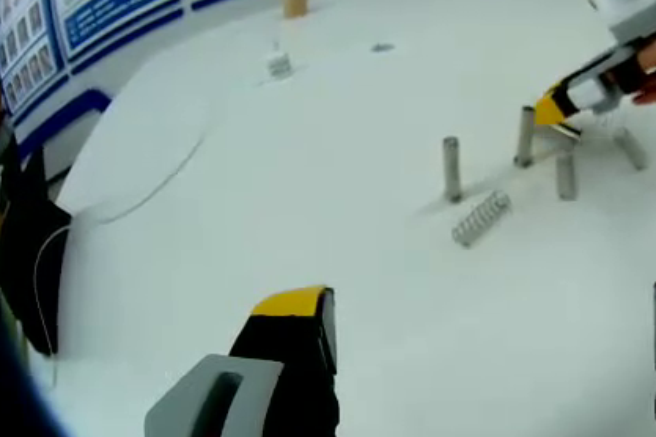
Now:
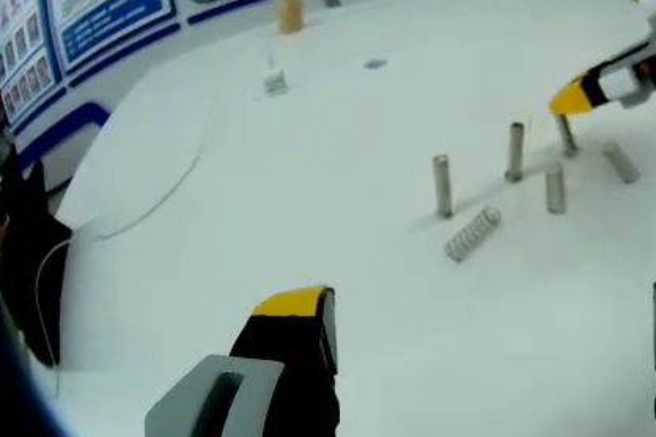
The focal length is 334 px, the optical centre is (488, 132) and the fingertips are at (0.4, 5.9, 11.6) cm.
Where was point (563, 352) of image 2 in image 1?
[571, 343]
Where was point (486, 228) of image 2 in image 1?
[495, 213]
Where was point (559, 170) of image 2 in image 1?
[569, 155]
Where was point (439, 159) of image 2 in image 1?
[449, 141]
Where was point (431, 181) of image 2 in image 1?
[440, 163]
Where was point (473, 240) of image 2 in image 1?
[482, 225]
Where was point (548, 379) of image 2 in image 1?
[555, 371]
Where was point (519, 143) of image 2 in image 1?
[530, 127]
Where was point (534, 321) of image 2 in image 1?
[542, 310]
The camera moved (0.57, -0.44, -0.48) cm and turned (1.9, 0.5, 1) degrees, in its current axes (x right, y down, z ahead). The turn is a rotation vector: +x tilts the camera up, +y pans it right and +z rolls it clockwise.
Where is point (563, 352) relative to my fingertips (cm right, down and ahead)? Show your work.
In image 1: (571, 343)
Lens distortion: too large to triangulate
Depth: about 17.4 cm
Right of the camera: about 4.8 cm
Down from the camera: about 14.0 cm
Offset = (right, down, depth) - fingertips = (4.8, 14.0, 17.4) - (0.4, 5.9, 11.6) = (4.4, 8.1, 5.8) cm
Between the fingers? no
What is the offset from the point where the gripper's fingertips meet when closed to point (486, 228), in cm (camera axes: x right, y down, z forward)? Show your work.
In image 1: (495, 213)
Lens distortion: small
With the camera's turn undone = (495, 213) rotated by (-1.9, -0.5, -1) degrees = (494, 225)
Shift in x = 494 - 486 = 8 px, too small to triangulate
Depth: about 26.3 cm
Right of the camera: about -0.1 cm
Down from the camera: about 7.8 cm
Offset = (right, down, depth) - fingertips = (-0.1, 7.8, 26.3) - (0.4, 5.9, 11.6) = (-0.5, 1.9, 14.7) cm
Between the fingers? no
